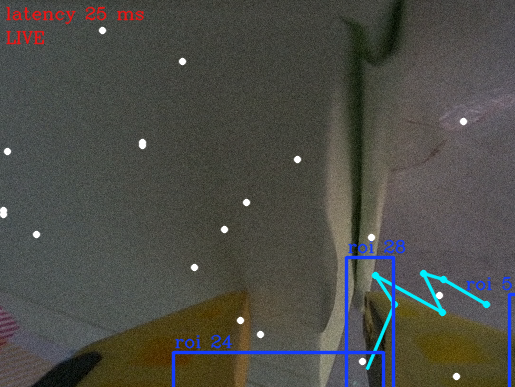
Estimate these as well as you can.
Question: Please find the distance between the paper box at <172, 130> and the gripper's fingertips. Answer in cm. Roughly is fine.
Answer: 5cm

